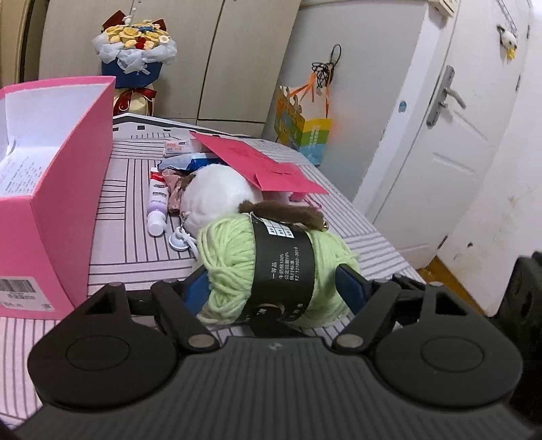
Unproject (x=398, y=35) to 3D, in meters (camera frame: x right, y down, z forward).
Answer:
(0.363, -0.505, 0.540)

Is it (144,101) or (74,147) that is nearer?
(74,147)

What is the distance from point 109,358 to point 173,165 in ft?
0.88

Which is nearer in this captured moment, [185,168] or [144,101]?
[185,168]

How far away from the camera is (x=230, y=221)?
15.5 centimetres

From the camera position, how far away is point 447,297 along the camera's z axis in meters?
0.08

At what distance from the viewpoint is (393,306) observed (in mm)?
79

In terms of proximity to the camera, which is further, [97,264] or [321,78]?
[321,78]

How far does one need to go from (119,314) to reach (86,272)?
0.14 m

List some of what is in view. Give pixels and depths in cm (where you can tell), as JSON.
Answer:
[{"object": "small brown furry toy", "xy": [281, 212], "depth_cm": 17.5}, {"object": "white plush", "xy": [217, 196], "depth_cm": 19.7}, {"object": "light green yarn ball", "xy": [271, 267], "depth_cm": 14.4}, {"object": "open pink box", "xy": [71, 190], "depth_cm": 13.1}, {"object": "white tube", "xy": [158, 206], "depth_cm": 23.8}, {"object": "red card", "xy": [257, 162]}]

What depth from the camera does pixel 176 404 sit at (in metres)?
0.04

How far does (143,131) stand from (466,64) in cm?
99.0

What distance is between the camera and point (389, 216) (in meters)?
0.88

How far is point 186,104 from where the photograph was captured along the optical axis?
949mm

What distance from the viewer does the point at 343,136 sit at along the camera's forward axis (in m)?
0.78

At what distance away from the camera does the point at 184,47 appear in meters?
0.79

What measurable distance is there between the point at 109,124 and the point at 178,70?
72.2 centimetres

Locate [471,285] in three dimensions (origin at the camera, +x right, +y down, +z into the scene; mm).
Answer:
(1195, 465, 1132)
